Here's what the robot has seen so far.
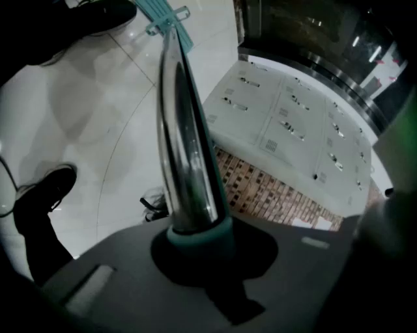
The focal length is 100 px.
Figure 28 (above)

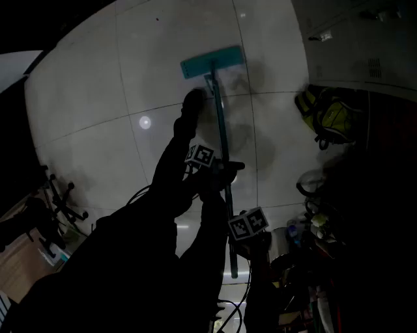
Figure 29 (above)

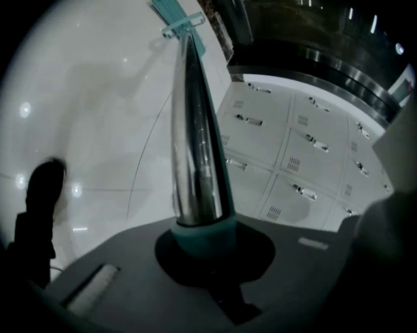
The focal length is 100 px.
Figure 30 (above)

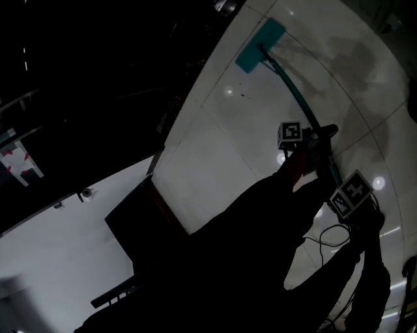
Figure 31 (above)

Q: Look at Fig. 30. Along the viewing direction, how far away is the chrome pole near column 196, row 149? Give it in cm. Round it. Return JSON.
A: {"answer_cm": 8}
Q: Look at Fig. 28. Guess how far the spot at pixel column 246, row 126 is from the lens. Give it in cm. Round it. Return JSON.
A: {"answer_cm": 57}
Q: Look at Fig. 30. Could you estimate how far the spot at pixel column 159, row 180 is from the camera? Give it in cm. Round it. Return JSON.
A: {"answer_cm": 46}
